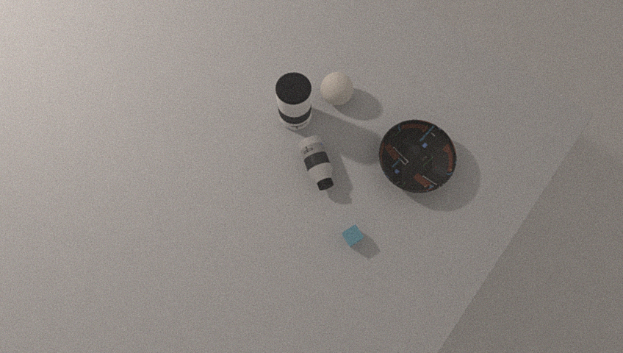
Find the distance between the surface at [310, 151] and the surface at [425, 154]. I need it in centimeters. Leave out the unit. 23.6
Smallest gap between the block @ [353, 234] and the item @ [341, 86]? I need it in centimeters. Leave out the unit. 24.7
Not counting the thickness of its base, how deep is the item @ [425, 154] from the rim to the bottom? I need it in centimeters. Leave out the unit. 3.6
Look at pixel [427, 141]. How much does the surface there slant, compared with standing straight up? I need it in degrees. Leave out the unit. 64
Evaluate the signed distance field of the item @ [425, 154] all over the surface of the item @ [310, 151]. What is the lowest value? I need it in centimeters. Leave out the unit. 9.2
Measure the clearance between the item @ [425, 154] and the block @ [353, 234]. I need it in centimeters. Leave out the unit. 10.7
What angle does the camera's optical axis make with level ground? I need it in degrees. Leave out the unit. 72
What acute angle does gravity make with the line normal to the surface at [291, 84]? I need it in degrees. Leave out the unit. 0
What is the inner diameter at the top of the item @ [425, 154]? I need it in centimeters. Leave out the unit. 14.5
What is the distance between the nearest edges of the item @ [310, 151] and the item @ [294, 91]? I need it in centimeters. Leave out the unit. 3.8
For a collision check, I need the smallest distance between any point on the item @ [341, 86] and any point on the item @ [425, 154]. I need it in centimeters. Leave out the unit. 10.3
